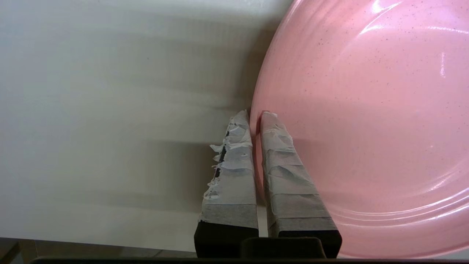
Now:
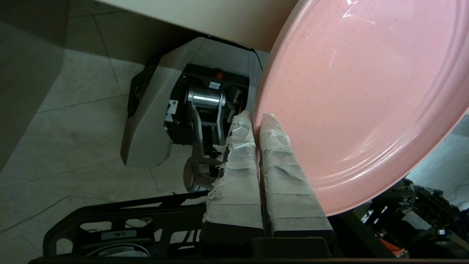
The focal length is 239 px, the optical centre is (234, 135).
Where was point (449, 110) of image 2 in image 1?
out of view
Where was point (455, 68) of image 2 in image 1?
out of view
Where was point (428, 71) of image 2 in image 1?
out of view
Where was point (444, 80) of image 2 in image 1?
out of view
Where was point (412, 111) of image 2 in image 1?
out of view
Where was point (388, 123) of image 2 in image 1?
out of view
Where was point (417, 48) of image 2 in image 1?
out of view
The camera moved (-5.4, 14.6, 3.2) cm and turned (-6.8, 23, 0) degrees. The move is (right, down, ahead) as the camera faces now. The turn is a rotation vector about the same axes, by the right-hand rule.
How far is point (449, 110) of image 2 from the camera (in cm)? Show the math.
Match in image 1: out of view, so can't triangulate
Depth ≈ 19.3 cm
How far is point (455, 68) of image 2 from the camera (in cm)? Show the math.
Match in image 1: out of view, so can't triangulate
Depth ≈ 18.2 cm
